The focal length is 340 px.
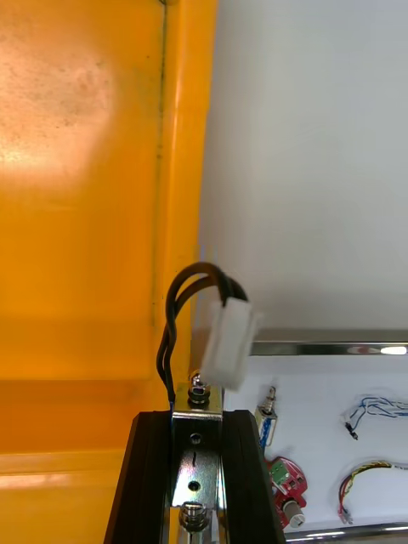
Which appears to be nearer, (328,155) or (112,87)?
(112,87)

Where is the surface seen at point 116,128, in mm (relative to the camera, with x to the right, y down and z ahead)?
(-51, -87, 214)

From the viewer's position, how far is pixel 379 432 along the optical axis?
12.44 inches

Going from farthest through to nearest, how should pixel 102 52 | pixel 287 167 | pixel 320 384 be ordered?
1. pixel 320 384
2. pixel 287 167
3. pixel 102 52

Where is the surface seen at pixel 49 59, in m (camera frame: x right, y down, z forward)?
(-0.088, -0.123, 0.199)

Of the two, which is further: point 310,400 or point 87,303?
point 310,400

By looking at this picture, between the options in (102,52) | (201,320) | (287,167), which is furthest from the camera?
(201,320)

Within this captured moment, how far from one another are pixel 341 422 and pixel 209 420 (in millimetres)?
270

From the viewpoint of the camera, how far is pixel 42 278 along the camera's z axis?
23.5 centimetres

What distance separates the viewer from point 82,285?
0.24m

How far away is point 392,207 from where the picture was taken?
25.6 cm

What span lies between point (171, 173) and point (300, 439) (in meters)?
0.27

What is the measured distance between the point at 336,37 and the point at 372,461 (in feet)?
1.21

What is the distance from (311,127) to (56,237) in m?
0.19

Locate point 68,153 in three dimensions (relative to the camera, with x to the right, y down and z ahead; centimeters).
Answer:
(-8.2, -7.1, 21.5)

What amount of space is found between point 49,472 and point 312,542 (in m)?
0.29

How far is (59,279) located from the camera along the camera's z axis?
23.7cm

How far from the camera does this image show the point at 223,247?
248mm

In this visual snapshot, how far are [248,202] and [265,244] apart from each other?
3.4 centimetres

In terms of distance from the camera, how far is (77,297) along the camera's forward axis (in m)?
0.24

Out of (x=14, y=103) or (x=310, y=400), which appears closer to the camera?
(x=14, y=103)

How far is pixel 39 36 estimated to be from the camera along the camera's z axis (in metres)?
0.20

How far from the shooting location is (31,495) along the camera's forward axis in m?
0.29
